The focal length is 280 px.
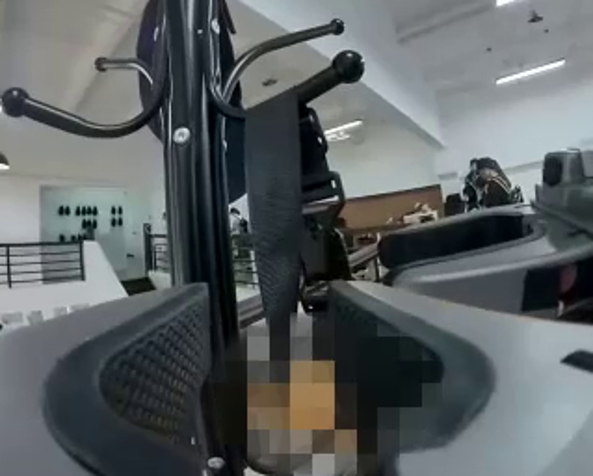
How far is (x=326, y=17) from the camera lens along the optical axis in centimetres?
138.3

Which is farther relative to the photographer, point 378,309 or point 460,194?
point 460,194

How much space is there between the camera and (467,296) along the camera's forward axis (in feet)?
0.392

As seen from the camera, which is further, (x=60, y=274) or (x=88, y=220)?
(x=88, y=220)

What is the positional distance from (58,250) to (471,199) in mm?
7303

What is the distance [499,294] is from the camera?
114mm

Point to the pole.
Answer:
(181,229)

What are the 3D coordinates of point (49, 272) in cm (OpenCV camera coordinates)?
(-419.9, 89.5, 401.2)

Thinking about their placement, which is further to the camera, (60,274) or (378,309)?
(60,274)

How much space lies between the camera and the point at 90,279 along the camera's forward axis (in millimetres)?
4134

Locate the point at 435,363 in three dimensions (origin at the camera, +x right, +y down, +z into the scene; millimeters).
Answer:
(29, 28, 59)

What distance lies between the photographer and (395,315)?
0.073m

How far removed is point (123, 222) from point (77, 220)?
100.7cm

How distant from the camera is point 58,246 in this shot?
423.9cm

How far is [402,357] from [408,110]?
3159 mm

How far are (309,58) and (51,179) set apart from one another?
4.892m

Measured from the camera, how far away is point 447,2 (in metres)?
2.305

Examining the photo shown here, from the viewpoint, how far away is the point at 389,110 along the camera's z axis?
236.4cm
